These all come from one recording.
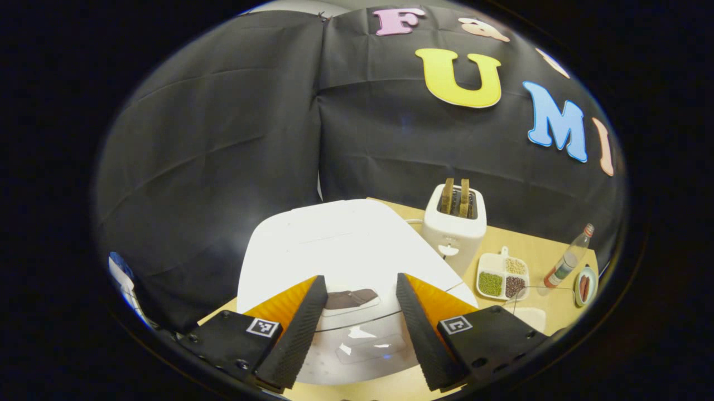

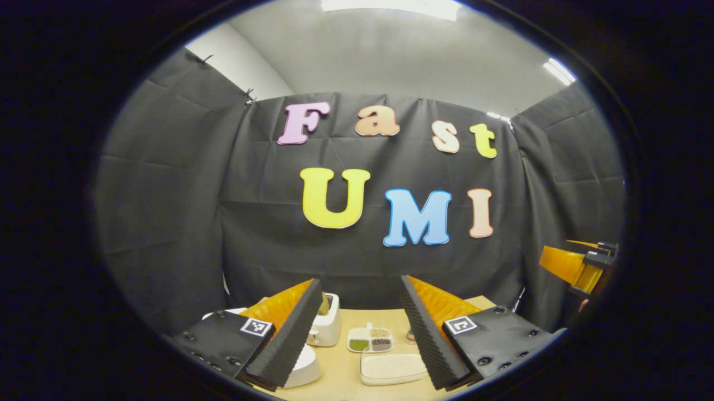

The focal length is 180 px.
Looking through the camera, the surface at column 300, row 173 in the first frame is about 662 millimeters away.
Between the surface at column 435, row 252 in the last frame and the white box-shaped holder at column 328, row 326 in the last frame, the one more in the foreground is the white box-shaped holder at column 328, row 326 in the last frame.
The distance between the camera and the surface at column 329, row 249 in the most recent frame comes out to 749 millimeters.
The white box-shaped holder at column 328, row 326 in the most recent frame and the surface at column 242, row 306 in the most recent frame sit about 720 millimeters from each other.
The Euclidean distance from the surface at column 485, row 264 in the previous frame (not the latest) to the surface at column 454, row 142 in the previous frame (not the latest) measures 428 millimeters.
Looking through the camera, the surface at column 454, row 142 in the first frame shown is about 490 millimeters away.
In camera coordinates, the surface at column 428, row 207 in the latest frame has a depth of 754 millimeters.
